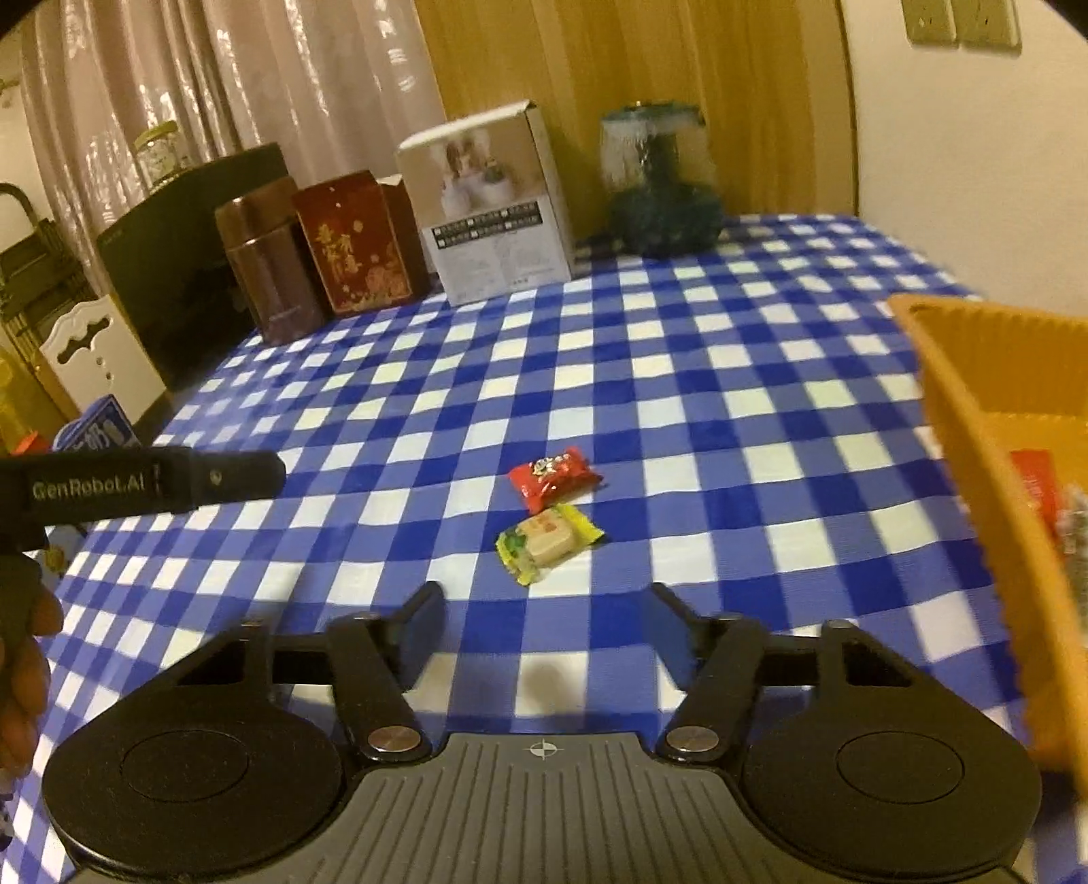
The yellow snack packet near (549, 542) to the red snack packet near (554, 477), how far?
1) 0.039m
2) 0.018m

1) 0.039m

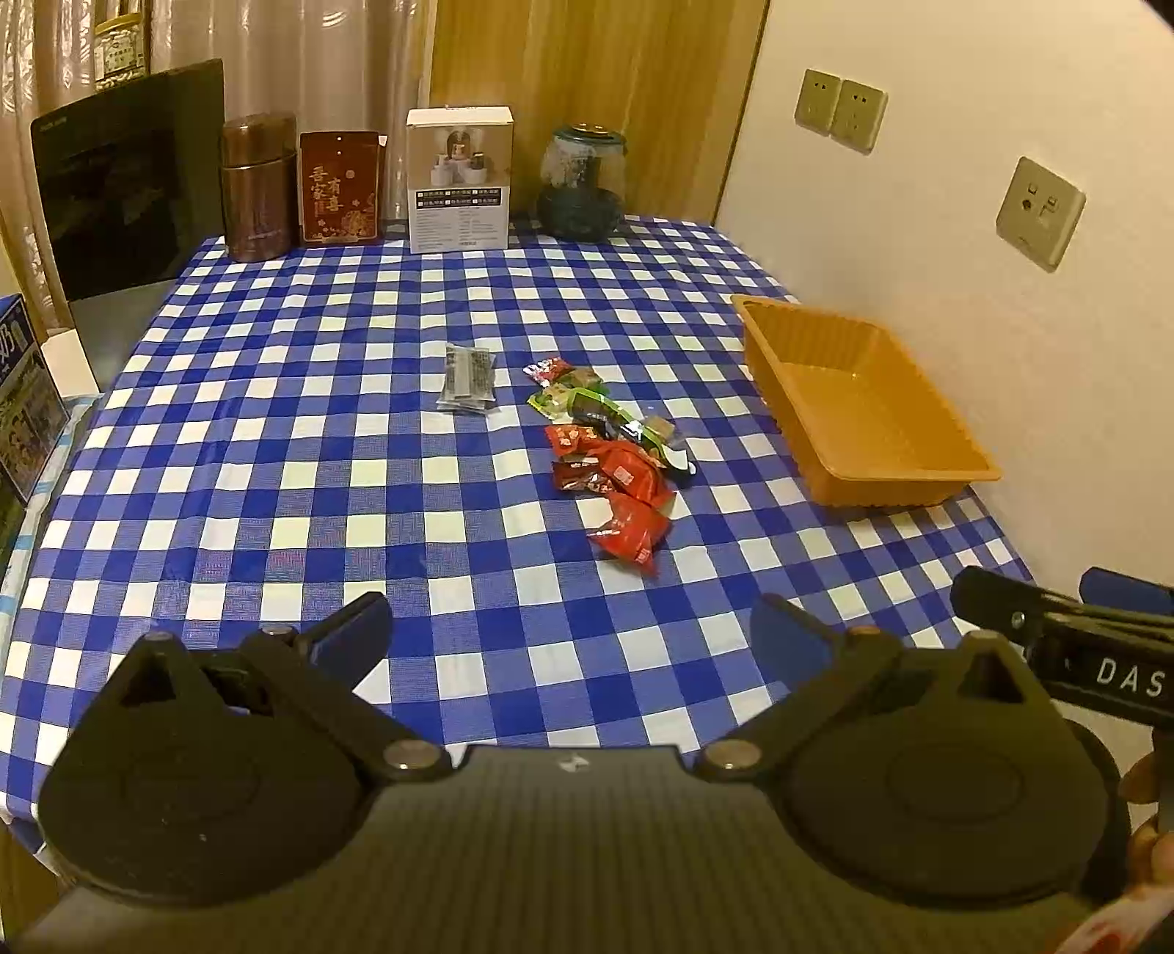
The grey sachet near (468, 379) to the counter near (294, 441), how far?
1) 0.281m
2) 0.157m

2) 0.157m

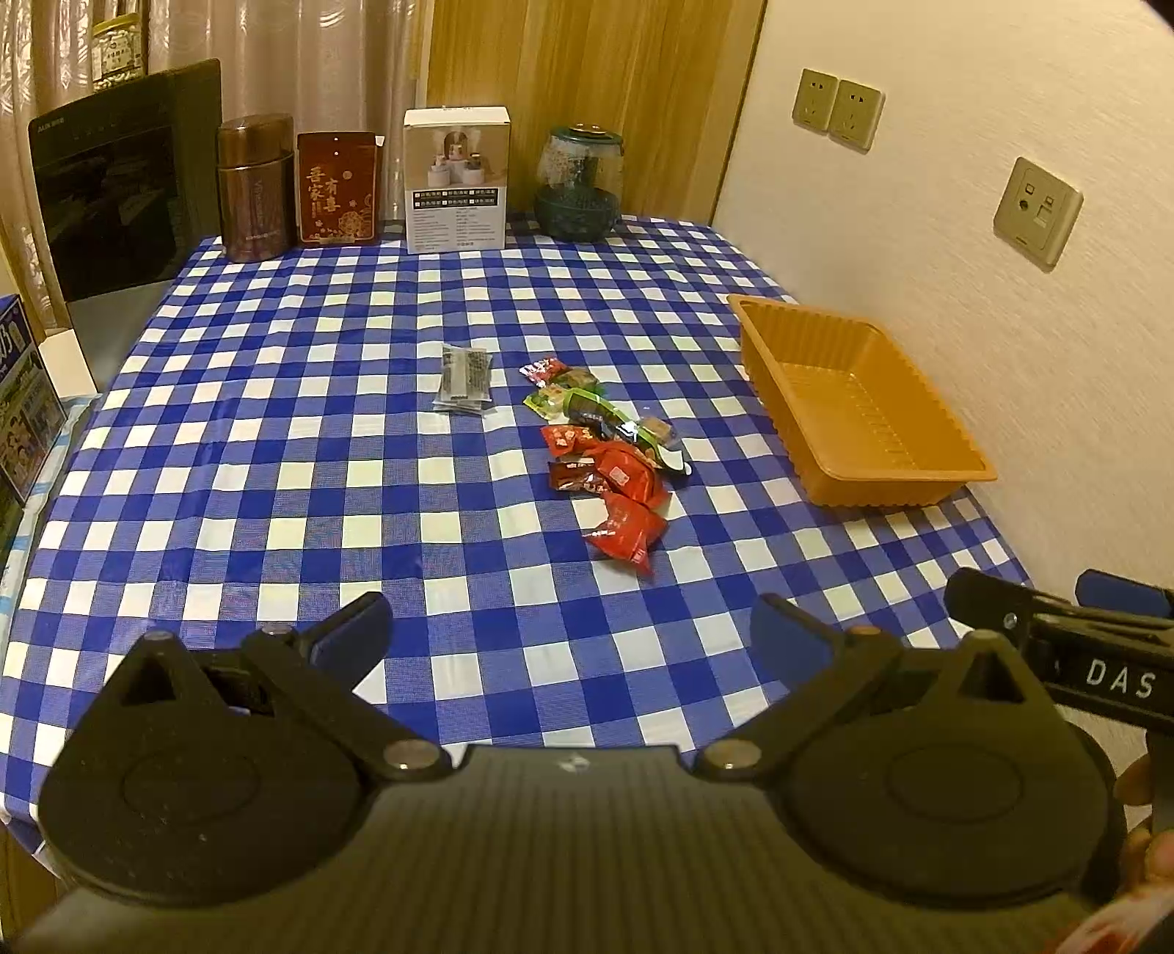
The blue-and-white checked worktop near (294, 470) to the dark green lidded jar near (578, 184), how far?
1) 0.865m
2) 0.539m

2) 0.539m

